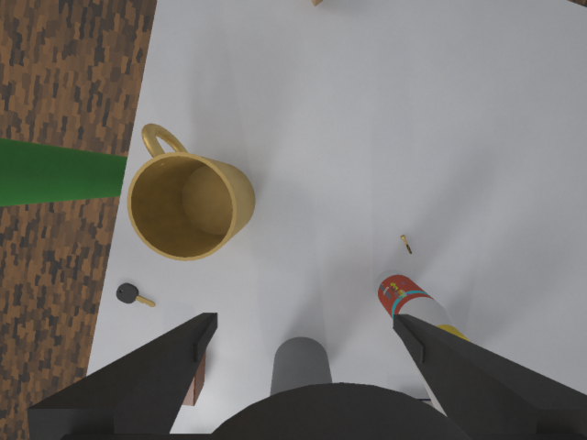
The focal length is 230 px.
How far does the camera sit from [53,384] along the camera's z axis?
1024 mm

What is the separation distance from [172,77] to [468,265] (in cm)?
38.6

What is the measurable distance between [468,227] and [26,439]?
1.92m

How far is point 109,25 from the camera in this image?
31.26 inches

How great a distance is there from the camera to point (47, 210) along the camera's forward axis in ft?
2.95

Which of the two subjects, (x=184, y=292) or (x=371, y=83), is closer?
(x=371, y=83)

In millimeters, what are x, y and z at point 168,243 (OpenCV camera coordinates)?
(-107, 20, 199)

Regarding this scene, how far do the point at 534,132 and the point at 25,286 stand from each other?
1564 mm

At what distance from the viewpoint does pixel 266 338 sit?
0.29m

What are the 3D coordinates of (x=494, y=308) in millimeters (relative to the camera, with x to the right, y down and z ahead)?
(242, 106, 280)

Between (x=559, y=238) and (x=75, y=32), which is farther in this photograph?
(x=75, y=32)

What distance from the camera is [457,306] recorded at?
28.0 centimetres

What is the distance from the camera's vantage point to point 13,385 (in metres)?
1.03

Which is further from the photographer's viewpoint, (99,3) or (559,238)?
(99,3)

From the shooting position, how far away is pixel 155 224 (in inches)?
7.98

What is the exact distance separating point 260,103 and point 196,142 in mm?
80

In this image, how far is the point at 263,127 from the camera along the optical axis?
9.79 inches
